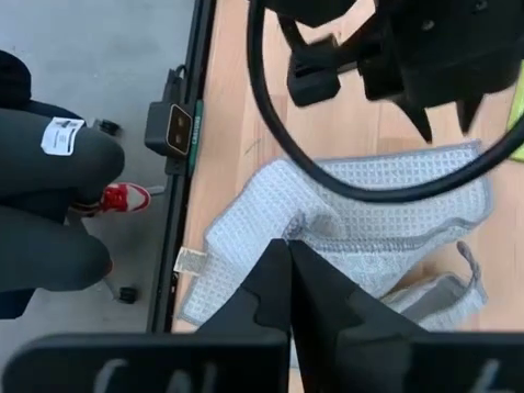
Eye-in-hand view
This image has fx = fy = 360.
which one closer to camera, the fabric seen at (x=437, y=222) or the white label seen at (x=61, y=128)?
fabric
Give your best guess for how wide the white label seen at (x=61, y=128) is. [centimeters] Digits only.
6.6
